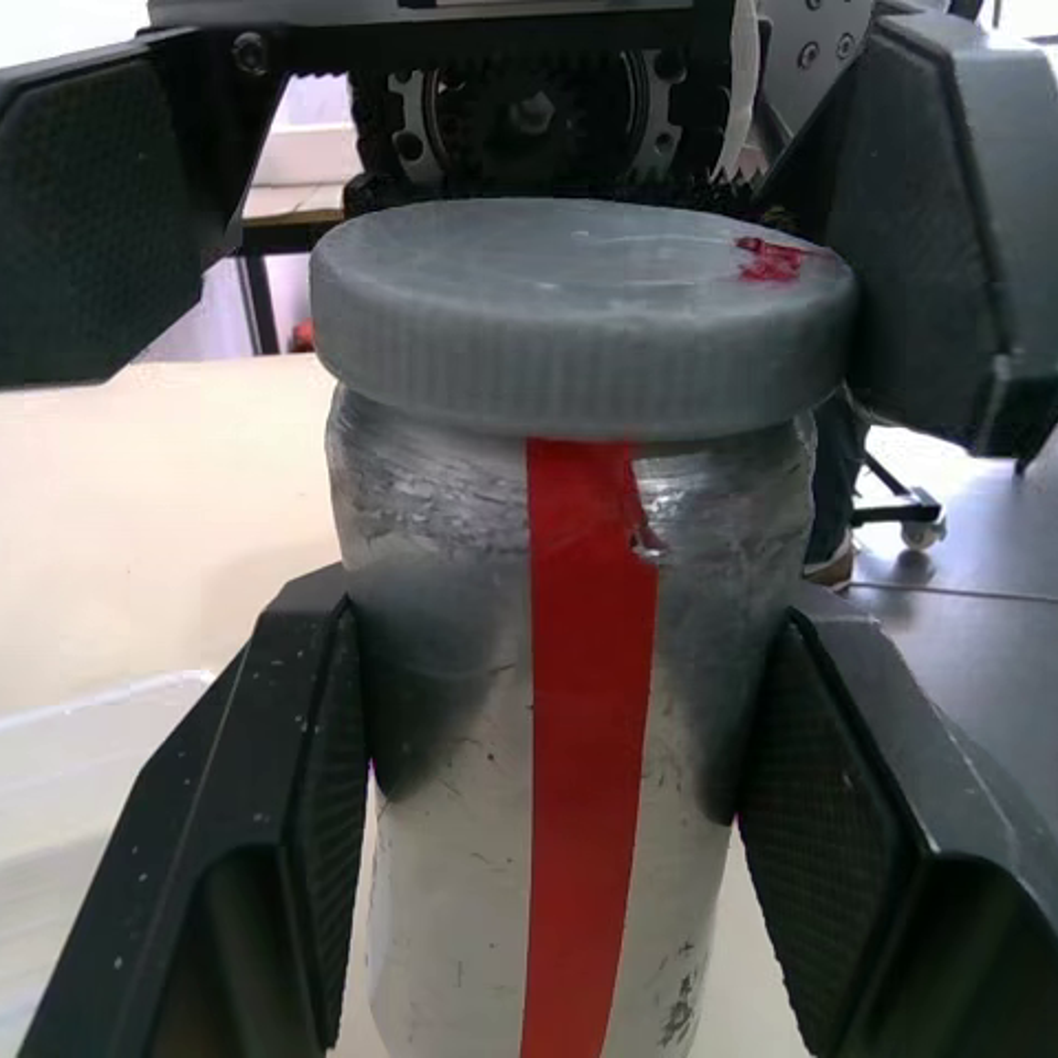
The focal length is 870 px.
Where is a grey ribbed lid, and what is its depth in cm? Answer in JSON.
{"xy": [538, 318], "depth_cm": 6.0}
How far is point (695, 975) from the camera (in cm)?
9.5
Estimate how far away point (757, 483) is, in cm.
6.8
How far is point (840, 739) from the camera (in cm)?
6.6
